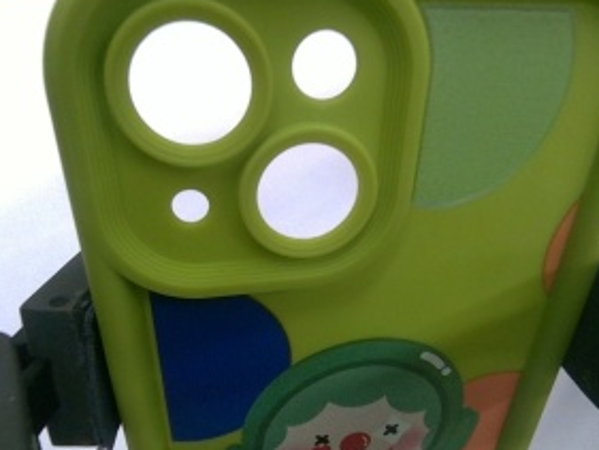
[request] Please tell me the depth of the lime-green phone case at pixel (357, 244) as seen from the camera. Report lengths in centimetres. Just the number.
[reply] 6.2
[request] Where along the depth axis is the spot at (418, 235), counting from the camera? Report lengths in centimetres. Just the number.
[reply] 6.5
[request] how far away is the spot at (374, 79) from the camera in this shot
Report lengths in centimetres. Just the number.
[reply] 5.6
